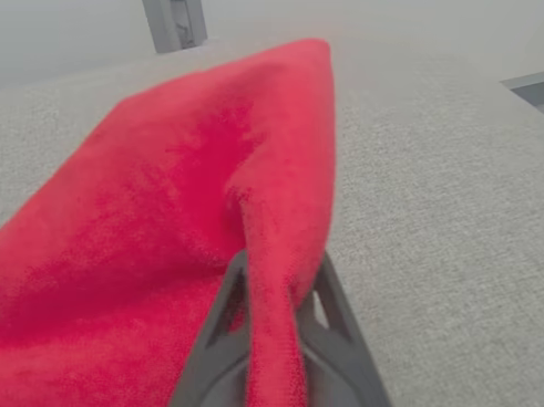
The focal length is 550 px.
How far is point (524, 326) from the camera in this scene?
185 millimetres

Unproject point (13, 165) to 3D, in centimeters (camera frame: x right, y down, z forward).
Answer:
(-13.9, -2.1, 29.0)

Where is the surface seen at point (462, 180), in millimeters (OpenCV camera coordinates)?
(84, -10, 241)

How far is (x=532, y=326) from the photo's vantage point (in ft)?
0.603

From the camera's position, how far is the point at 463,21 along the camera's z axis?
2.566 ft

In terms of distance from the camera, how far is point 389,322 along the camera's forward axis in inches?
7.59

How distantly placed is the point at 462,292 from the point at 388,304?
0.027m

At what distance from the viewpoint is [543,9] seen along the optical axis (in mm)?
802

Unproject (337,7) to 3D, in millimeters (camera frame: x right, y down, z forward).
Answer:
(87, -264, 713)

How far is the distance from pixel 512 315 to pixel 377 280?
4.7cm

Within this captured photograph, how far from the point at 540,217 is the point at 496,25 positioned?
683 mm

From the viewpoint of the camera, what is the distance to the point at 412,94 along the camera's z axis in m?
0.302

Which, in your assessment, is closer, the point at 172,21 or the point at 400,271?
the point at 400,271

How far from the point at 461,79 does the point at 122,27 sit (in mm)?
470

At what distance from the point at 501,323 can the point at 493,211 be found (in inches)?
2.17

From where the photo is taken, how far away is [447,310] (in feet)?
0.635

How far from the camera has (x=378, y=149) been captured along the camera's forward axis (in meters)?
0.266

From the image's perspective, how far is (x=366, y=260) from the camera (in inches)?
8.46

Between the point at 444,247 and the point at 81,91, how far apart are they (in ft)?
0.839
